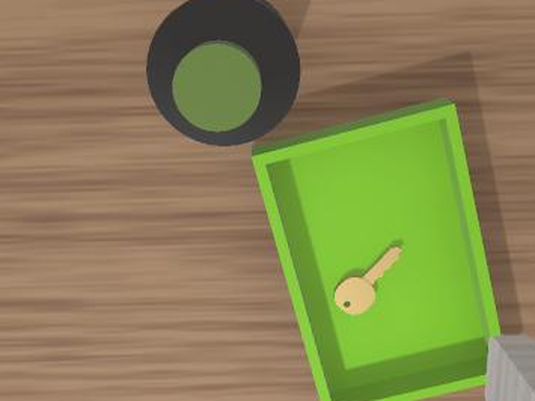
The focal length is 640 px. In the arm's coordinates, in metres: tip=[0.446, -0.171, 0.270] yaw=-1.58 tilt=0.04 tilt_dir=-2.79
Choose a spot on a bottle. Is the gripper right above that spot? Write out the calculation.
Bottle: pixel (223, 68)
Where the gripper would land: (250, 112)
Error right in the picture ≈ -0.007 m
Error up in the picture ≈ 0.042 m
Picture right, in the arm's axes = (cos(yaw), sin(yaw)) = (cos(-1.58), sin(-1.58)) = (-0.009, -1.000)
Picture up, in the arm's axes = (-sin(yaw), cos(yaw)) = (1.000, -0.009)
Move = error right × picture right + error up × picture up = -0.007 × (-0.009, -1.000) + 0.042 × (1.000, -0.009) = (0.042, 0.007) m
Target = tip + move = (0.446, -0.171) + (0.042, 0.007) = (0.488, -0.164) m
Length of the move = √(0.042² + 0.007²) = 0.043 m
Lined up (within 0.02 m)? 0.043 ≥ 0.02, so no
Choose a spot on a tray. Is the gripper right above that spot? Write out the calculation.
Tray: pixel (354, 226)
Where the gripper would land: (250, 112)
Error right in the picture ≈ 0.060 m
Error up in the picture ≈ -0.066 m
Picture right, in the arm's axes = (cos(yaw), sin(yaw)) = (cos(-1.58), sin(-1.58)) = (-0.009, -1.000)
Picture up, in the arm's axes = (-sin(yaw), cos(yaw)) = (1.000, -0.009)
Move = error right × picture right + error up × picture up = 0.060 × (-0.009, -1.000) + (-0.066) × (1.000, -0.009) = (-0.067, -0.059) m
Target = tip + move = (0.446, -0.171) + (-0.067, -0.059) = (0.379, -0.230) m
Length of the move = √((-0.067)² + (-0.059)²) = 0.089 m
Lined up (within 0.02 m)? 0.089 ≥ 0.02, so no
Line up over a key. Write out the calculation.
Key: pixel (363, 284)
Where the gripper would land: (250, 112)
Error right in the picture ≈ 0.065 m
Error up in the picture ≈ -0.100 m
Picture right, in the arm's axes = (cos(yaw), sin(yaw)) = (cos(-1.58), sin(-1.58)) = (-0.009, -1.000)
Picture up, in the arm's axes = (-sin(yaw), cos(yaw)) = (1.000, -0.009)
Move = error right × picture right + error up × picture up = 0.065 × (-0.009, -1.000) + (-0.100) × (1.000, -0.009) = (-0.101, -0.064) m
Target = tip + move = (0.446, -0.171) + (-0.101, -0.064) = (0.345, -0.235) m
Length of the move = √((-0.101)² + (-0.064)²) = 0.120 m
Lined up before the move (within 0.02 m)? 0.120 ≥ 0.02, so no
